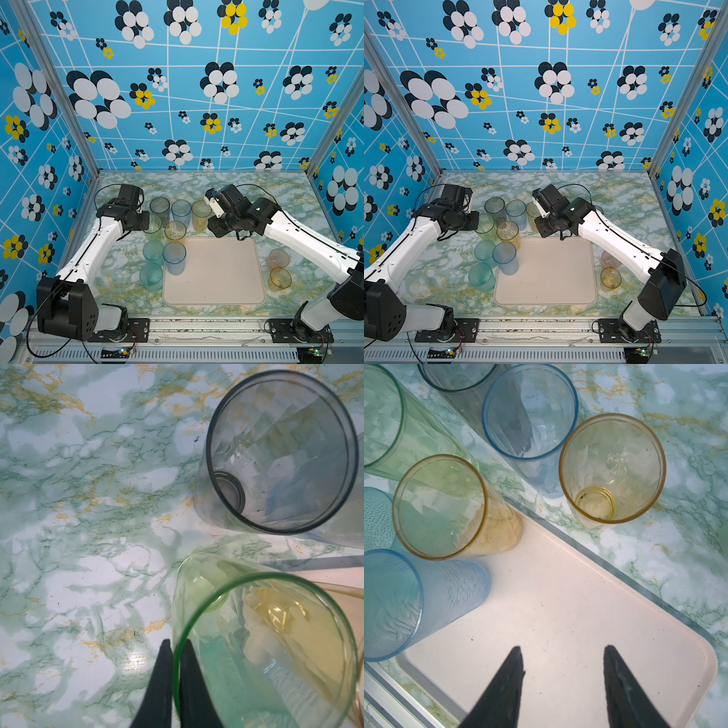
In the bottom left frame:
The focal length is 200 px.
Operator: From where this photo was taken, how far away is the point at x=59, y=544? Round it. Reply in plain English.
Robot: The depth is 24 centimetres.
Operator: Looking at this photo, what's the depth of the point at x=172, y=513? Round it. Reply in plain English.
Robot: Its depth is about 25 centimetres.
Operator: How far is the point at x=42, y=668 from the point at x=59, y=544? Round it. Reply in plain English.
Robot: About 14 centimetres apart.
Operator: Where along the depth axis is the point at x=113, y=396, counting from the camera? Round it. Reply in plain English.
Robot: Approximately 24 centimetres.
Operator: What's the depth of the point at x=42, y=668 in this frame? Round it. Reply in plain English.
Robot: The camera is 24 centimetres from the point at x=42, y=668.
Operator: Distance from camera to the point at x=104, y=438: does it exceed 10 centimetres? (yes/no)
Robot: Yes.
